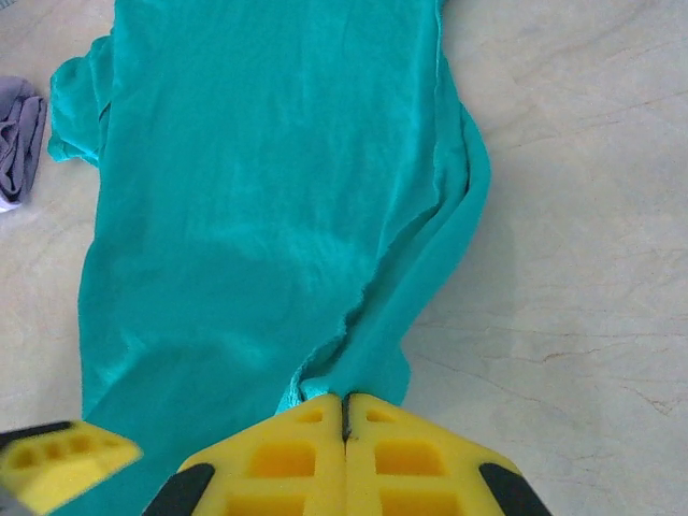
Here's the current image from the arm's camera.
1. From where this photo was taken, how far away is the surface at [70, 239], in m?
0.447 meters, roughly.
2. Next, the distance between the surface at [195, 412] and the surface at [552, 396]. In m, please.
Roughly 0.245 meters.
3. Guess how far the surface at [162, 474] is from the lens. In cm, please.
That's 31.5 centimeters.
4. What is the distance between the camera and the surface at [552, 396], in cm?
That's 22.7 centimeters.
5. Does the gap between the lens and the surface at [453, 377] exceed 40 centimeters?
no
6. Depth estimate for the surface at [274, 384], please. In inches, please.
11.6 inches, roughly.
